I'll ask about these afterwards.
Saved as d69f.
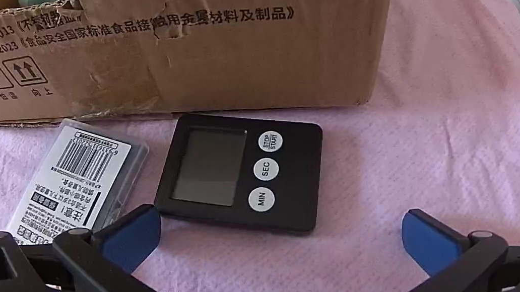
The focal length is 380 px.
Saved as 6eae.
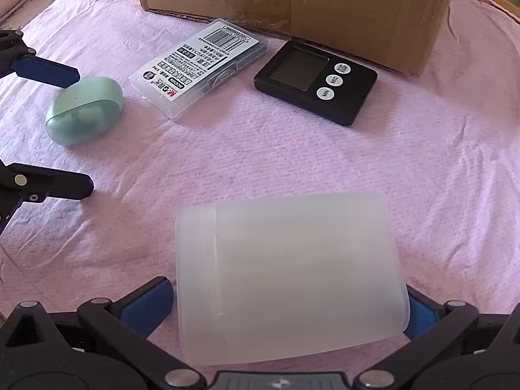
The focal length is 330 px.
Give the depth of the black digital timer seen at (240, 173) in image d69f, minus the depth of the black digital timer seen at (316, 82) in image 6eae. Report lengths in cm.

-3.7 cm

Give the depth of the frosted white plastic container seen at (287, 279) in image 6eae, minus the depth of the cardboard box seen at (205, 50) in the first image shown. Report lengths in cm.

-3.3 cm

